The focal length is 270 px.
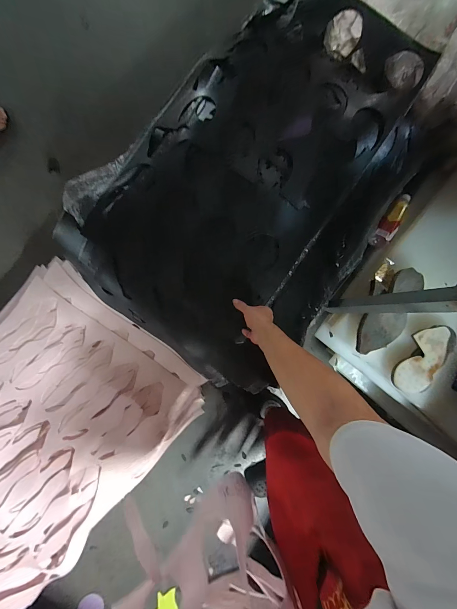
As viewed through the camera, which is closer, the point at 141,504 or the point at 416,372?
the point at 416,372

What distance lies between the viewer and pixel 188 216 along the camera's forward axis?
0.61m

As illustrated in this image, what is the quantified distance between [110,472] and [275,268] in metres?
0.76

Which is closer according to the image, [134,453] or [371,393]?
[134,453]

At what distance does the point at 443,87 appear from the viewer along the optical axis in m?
0.66

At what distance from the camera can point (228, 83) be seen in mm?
671

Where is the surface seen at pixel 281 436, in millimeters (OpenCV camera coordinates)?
(132, 332, 692)

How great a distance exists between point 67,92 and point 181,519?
5.298 feet

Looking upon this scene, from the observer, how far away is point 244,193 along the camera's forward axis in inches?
25.02

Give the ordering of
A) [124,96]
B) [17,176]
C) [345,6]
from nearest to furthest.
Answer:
[345,6], [17,176], [124,96]

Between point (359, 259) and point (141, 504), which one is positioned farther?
point (141, 504)

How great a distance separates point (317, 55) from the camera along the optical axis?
697 mm

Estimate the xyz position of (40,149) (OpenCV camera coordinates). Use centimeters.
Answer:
(-69.1, -57.0, 95.8)

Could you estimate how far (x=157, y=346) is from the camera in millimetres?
809

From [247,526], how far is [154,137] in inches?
36.40

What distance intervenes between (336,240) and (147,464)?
0.85 metres

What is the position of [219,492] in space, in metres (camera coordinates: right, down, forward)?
(-0.023, 0.457, 0.666)

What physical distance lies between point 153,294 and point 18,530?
72.0 centimetres

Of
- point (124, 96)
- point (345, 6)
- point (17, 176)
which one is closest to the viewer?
point (345, 6)

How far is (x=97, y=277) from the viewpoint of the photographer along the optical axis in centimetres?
66.8

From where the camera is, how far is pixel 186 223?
0.61 meters

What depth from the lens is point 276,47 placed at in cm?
68.7

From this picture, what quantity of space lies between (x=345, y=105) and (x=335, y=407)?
0.73 m
